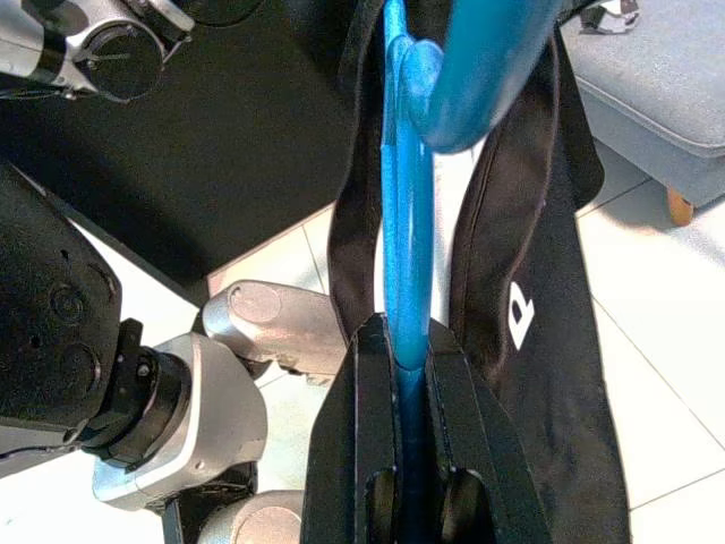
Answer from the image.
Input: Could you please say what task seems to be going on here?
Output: The gripper seems to be holding a blue, strap-like handle attached to a dark fabric item, perhaps to lift or move it.
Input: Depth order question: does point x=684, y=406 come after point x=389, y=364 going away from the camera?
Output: Yep
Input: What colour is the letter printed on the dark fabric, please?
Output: The letter is white.
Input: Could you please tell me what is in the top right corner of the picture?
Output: A padded seat with a wooden leg
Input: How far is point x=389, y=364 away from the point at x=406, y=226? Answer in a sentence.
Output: The Euclidean distance from point x=389, y=364 to the point at x=406, y=226 measures 2.5 cm.
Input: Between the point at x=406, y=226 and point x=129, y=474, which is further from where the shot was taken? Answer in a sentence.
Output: Of point x=129, y=474 and the point at x=406, y=226, the more distant from the viewpoint is point x=129, y=474.
